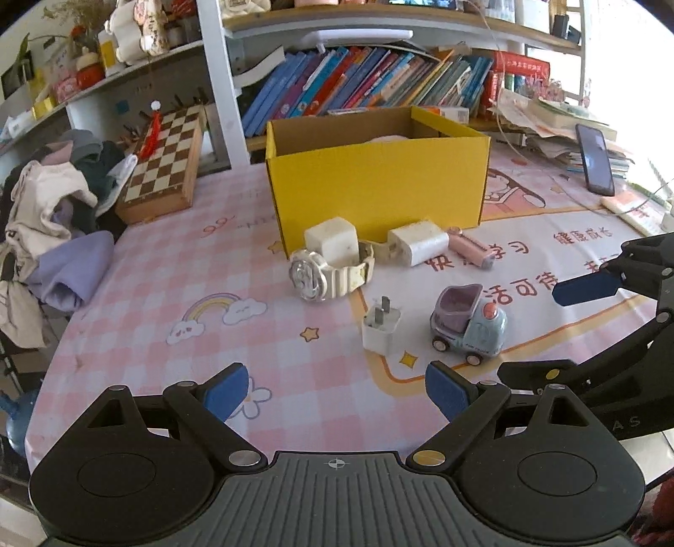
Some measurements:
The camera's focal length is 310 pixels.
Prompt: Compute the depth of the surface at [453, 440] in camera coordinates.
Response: 6.5 cm

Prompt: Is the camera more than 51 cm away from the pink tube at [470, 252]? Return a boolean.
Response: False

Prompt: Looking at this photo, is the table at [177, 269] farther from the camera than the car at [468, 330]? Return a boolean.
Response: True

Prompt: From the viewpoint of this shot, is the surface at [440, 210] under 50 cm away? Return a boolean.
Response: True

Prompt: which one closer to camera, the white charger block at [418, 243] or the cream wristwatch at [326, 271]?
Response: The cream wristwatch

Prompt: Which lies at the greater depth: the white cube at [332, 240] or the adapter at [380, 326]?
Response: The white cube

